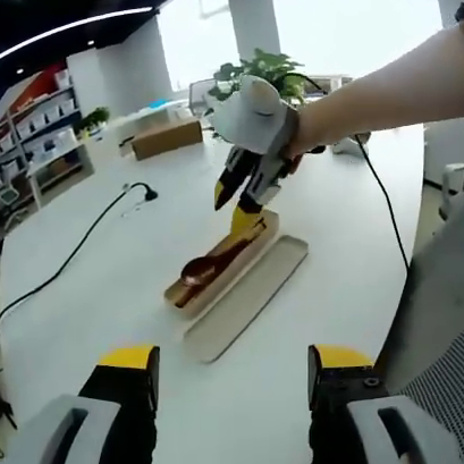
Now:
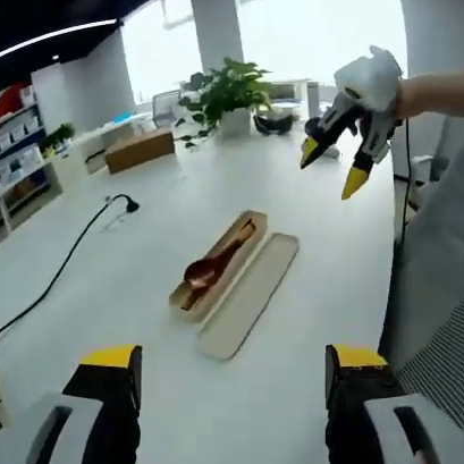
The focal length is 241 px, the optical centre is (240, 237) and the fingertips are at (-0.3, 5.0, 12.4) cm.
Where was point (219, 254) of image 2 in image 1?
[223, 252]
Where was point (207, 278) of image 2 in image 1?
[204, 276]
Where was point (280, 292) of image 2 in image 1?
[282, 294]
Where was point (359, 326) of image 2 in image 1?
[363, 330]
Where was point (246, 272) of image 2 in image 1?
[249, 272]
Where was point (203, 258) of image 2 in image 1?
[205, 255]
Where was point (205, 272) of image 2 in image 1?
[204, 270]
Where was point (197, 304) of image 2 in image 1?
[192, 302]
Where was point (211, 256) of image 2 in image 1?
[214, 254]
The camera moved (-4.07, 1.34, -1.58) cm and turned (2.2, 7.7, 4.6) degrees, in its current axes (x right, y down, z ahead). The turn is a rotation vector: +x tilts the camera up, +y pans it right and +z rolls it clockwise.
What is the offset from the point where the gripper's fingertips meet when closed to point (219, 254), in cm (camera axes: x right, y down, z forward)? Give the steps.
Same point in image 1: (223, 252)
Lens distortion: small
With the camera's turn undone = (223, 252) rotated by (-2.2, -7.7, -4.6) degrees = (192, 264)
Disparity in x = 192 - 219 = -27 px
Pixels from centre = 192 - 240 = -48 px
Depth = (focal length * move right - pixels from centre * move ahead) / disparity = (241 * (-4.07) - (-48) * (-1.58)) / (-27) = (-980.87 - 75.84) / (-27) = -1056.71 / (-27) = 39.1 cm
Right of the camera = (x - centre x) * depth / focal length = (219 - 240) * 39.1 / 241 = -3.4 cm
Down from the camera = (y - centre y) * depth / focal length = (254 - 237) * 39.1 / 241 = 2.8 cm
Offset = (right, down, depth) - fingertips = (-3.4, 2.8, 39.1) - (-0.3, 5.0, 12.4) = (-3.1, -2.2, 26.7) cm
Would closing now pinch that exact spot? no
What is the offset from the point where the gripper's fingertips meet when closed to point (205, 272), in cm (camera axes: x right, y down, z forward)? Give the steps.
Same point in image 1: (204, 270)
Lens distortion: small
With the camera's turn undone = (204, 270) rotated by (-2.2, -7.7, -4.6) degrees = (173, 285)
Disparity in x = 173 - 205 = -32 px
Pixels from centre = 173 - 240 = -67 px
Depth = (focal length * move right - pixels from centre * move ahead) / disparity = (241 * (-4.07) - (-67) * (-1.58)) / (-32) = (-980.87 - 105.86) / (-32) = -1086.73 / (-32) = 34.0 cm
Right of the camera ~ -4.9 cm
Down from the camera ~ 5.1 cm
Offset = (right, down, depth) - fingertips = (-4.9, 5.1, 34.0) - (-0.3, 5.0, 12.4) = (-4.6, 0.1, 21.6) cm
Would closing now pinch that exact spot? no
